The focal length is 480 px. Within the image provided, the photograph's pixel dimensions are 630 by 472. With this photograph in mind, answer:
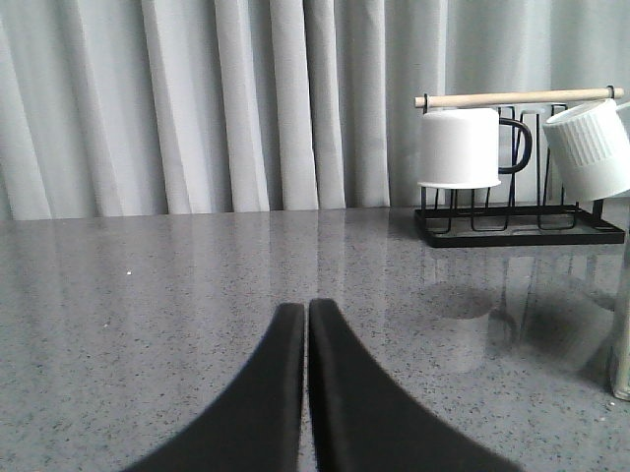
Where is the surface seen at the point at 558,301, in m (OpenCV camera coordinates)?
(0.223, 0.080, 0.447)

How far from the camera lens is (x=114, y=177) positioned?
2.530 feet

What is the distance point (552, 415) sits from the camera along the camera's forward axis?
11.78 inches

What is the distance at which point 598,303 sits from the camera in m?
0.439

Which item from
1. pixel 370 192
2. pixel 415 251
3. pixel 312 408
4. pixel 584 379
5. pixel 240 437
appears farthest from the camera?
pixel 370 192

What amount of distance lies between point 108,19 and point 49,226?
1.082ft

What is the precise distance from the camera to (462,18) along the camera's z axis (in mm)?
755

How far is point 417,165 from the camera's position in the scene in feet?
2.618

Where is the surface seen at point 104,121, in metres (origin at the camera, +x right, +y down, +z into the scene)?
(-0.324, -0.143, 0.746)

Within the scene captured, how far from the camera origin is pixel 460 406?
30.9 cm

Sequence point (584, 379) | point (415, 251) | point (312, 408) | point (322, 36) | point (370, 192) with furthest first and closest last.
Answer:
point (370, 192) > point (322, 36) > point (415, 251) > point (584, 379) > point (312, 408)

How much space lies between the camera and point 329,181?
0.792 m

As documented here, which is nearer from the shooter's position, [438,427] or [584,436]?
[438,427]

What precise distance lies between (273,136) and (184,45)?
0.191m

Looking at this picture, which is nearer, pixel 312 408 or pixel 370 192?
pixel 312 408

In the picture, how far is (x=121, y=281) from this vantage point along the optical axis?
1.735 ft

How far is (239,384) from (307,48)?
718 millimetres

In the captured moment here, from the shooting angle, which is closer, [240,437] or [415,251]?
[240,437]

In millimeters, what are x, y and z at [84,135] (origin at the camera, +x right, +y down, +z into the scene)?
(-364, -124, 764)

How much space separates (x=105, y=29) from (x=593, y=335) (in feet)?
2.417

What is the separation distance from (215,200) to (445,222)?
38.2 centimetres

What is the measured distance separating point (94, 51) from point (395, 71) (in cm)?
46.3

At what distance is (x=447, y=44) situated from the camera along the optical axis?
76.4 centimetres
